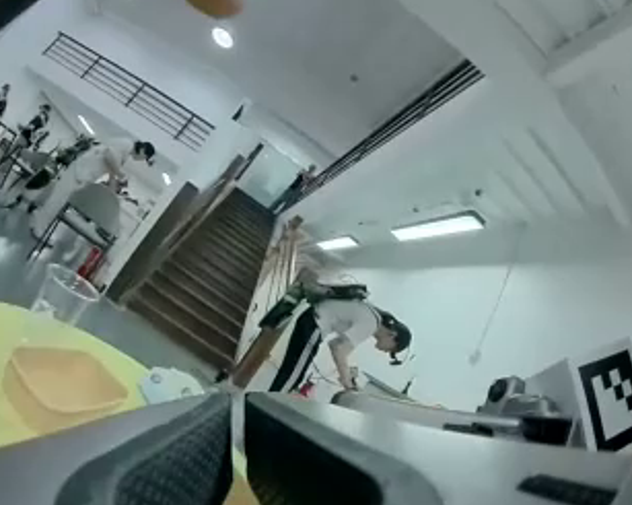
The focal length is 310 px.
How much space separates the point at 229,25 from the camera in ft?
17.78

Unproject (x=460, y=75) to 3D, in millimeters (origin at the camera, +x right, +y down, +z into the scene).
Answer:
(1421, -1623, 2698)

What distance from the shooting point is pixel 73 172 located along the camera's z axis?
221.7cm

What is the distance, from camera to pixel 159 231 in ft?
8.02

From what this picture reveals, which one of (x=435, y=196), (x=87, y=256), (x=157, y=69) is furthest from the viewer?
(x=157, y=69)

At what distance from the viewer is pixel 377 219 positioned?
419.2 centimetres

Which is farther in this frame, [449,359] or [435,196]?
[435,196]

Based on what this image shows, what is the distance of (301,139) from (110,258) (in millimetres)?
5965

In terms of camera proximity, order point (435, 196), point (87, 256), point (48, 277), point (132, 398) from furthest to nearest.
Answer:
point (435, 196), point (87, 256), point (132, 398), point (48, 277)

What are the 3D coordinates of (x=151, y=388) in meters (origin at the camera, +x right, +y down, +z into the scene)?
(-0.286, 0.253, 0.482)

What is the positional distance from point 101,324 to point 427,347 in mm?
2738

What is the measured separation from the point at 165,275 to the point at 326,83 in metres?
5.22

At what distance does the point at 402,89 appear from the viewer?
5.43 metres

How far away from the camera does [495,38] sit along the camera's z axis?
4.330ft

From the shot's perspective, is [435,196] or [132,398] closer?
[132,398]

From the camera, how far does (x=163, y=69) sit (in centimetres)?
595.7

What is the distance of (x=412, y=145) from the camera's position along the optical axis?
2.64 meters

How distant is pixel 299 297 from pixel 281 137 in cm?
608.2

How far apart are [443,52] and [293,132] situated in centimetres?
390.6

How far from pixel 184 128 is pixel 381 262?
5.12 m

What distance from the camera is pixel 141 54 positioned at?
5.69 metres

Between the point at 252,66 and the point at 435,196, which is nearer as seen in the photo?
the point at 435,196

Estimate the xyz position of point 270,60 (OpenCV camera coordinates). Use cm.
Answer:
(-81.3, -414.9, 604.8)
